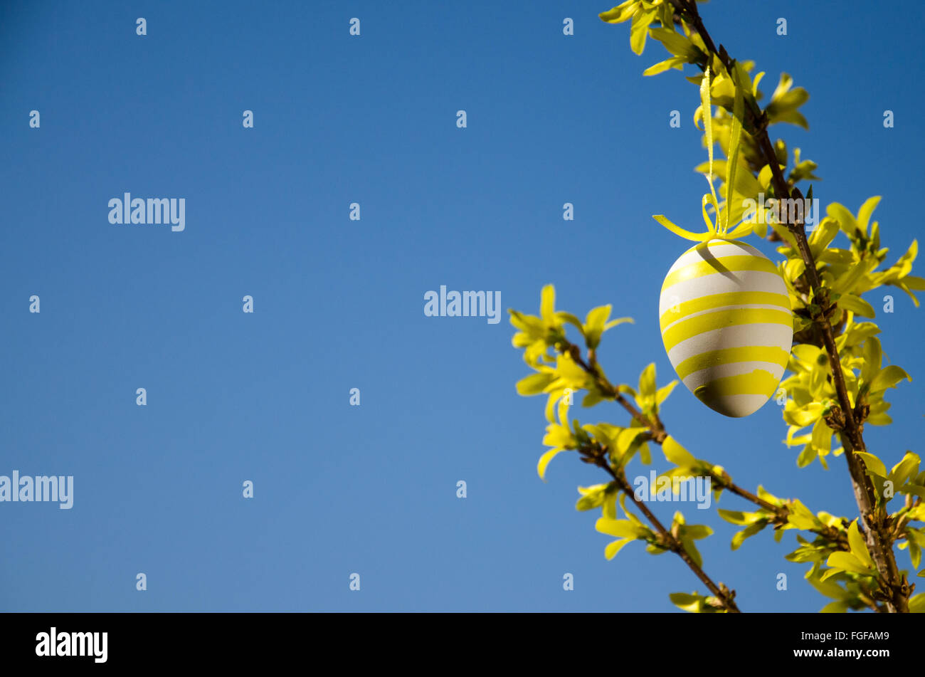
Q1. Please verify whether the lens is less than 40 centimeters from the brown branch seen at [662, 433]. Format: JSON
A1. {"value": true}

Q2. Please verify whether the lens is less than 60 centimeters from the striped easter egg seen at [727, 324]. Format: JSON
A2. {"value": true}

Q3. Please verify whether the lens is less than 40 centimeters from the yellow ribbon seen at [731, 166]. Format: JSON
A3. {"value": true}

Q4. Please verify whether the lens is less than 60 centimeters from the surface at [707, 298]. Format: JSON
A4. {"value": true}

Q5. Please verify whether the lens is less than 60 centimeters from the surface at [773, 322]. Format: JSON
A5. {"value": true}

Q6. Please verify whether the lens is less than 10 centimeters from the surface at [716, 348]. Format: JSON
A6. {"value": false}

